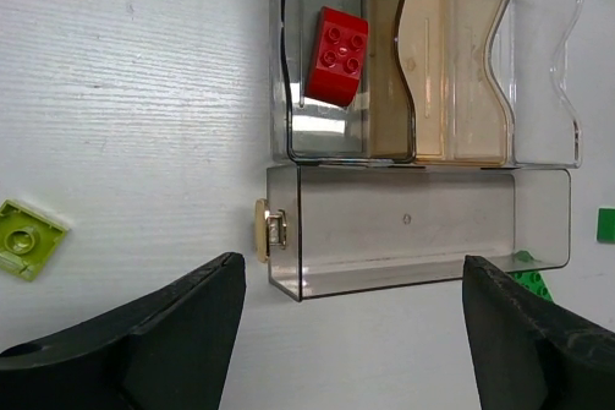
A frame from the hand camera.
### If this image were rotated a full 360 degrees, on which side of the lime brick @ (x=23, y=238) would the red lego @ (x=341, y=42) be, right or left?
Right

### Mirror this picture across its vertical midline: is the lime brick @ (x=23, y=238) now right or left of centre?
Right

